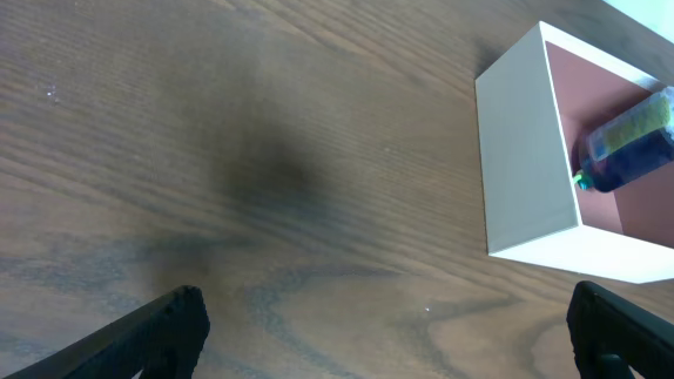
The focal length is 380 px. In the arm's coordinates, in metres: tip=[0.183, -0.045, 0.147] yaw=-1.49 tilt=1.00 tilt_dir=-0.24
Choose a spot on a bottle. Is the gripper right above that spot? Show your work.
Bottle: at (659, 132)
Spot straight below the gripper: (257, 334)
Gap right in the image ≈ 0.319 m
Gap up in the image ≈ 0.178 m
Image right, in the arm's axes = (cos(yaw), sin(yaw)) = (cos(-1.49), sin(-1.49)) = (0.081, -0.997)
Image up, in the arm's axes = (-sin(yaw), cos(yaw)) = (0.997, 0.081)
Move = gap right · image right + gap up · image up = 0.319 · (0.081, -0.997) + 0.178 · (0.997, 0.081) = (0.203, -0.304) m
Target = tip + move = (0.183, -0.045) + (0.203, -0.304) = (0.386, -0.349) m
Distance to move = √(0.203² + (-0.304)²) = 0.366 m
Lined up (within 0.02 m)? 0.366 ≥ 0.02, so no
